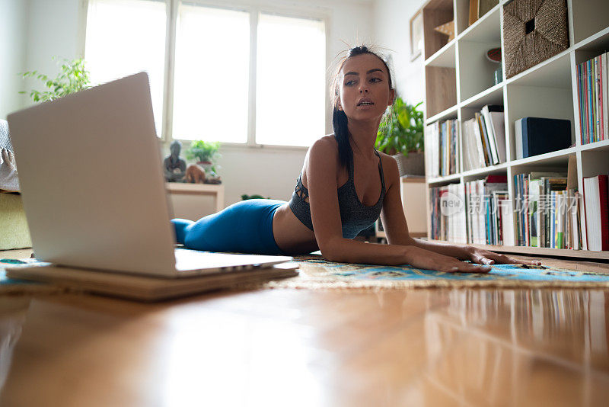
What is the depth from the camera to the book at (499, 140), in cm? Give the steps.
Opposite edges: (496, 111), (500, 163)
True size parallel to the image plane ≈ 28.7 cm
Size in pixels = √((500 - 496)² + (163 - 111)²) = 52 px
Focal length ≈ 400 px
Distance = focal length × true size / size in pixels = 400 × 28.7 / 52 = 220.8 cm
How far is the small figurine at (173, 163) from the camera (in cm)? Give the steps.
Opposite edges: (175, 140), (175, 182)
True size parallel to the image plane ≈ 37.3 cm
Size in pixels = 182 - 140 = 42 px
Distance = focal length × true size / size in pixels = 400 × 37.3 / 42 = 355.2 cm
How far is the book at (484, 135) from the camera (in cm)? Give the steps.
Opposite edges: (479, 111), (486, 166)
True size parallel to the image plane ≈ 32.0 cm
Size in pixels = √((486 - 479)² + (166 - 111)²) = 55 px
Distance = focal length × true size / size in pixels = 400 × 32.0 / 55 = 232.7 cm
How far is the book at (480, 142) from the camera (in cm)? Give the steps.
Opposite edges: (474, 119), (483, 167)
True size parallel to the image plane ≈ 28.7 cm
Size in pixels = √((483 - 474)² + (167 - 119)²) = 49 px
Distance = focal length × true size / size in pixels = 400 × 28.7 / 49 = 234.3 cm
